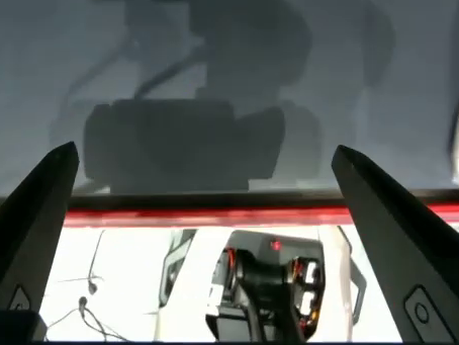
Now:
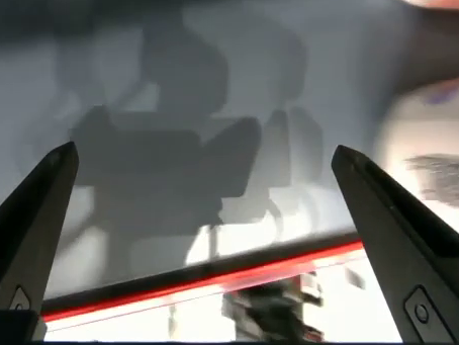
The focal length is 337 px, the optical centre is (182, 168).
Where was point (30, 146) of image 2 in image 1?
[94, 25]
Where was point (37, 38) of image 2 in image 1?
out of view
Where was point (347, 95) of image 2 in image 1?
[454, 39]
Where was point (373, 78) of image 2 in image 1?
out of view
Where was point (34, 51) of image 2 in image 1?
out of view
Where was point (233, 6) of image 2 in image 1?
out of view
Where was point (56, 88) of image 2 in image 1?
out of view
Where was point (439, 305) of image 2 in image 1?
on the gripper
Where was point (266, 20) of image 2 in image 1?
out of view
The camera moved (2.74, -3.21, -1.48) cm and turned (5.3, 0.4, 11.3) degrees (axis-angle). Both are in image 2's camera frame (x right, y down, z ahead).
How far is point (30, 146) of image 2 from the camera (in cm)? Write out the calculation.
In image 1: (94, 25)
Lens distortion: small
With the camera's turn undone = (94, 25) rotated by (-5.3, -0.4, -11.3) degrees = (72, 79)
Shift in y = 79 - 146 = -67 px
Pixels from centre = 79 - 168 = -89 px
Depth = (focal length × move down - pixels from centre × move ahead) / shift = (337 × (-3.21) - (-89) × (-1.48)) / (-67) = (-1081.77 - 131.72) / (-67) = -1213.49 / (-67) = 18.1 cm
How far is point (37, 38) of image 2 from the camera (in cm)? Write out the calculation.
In image 1: out of view, so can't triangulate
Depth by eye ≈ 18.1 cm
